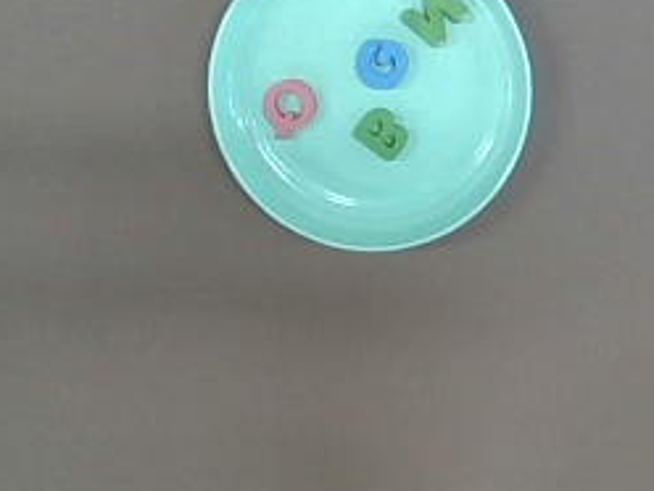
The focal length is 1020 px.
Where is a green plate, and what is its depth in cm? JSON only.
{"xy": [373, 75], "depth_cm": 64.4}
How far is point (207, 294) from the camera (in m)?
0.686
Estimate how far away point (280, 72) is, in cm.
64.5
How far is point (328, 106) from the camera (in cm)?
65.0
